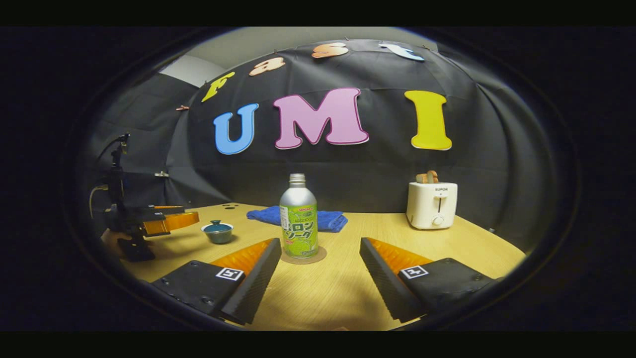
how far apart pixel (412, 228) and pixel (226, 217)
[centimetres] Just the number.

63.1

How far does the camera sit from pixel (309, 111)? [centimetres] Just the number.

47.2

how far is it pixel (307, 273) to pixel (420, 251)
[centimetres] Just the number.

21.9

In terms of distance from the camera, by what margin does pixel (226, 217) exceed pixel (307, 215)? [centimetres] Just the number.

25.4

